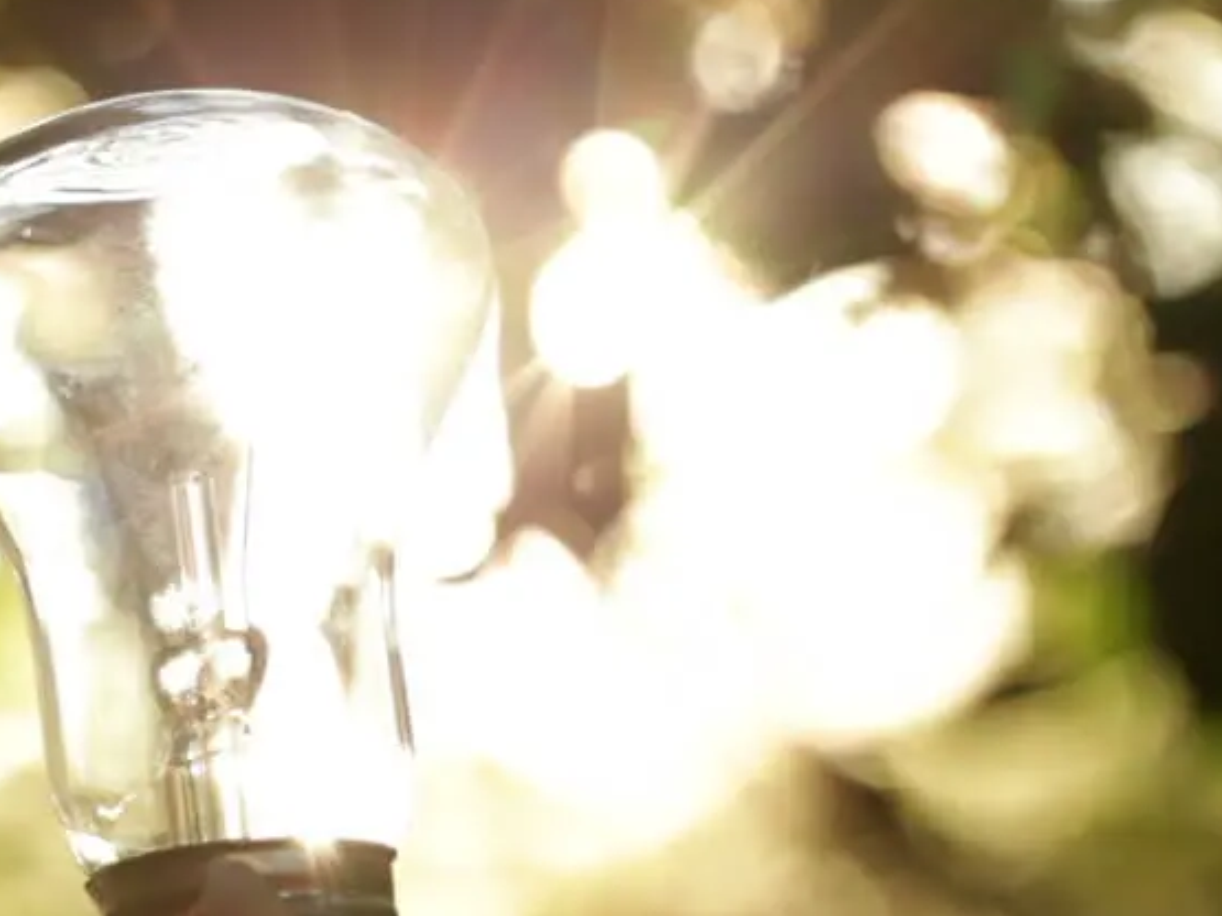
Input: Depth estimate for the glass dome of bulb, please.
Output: 15.7 inches
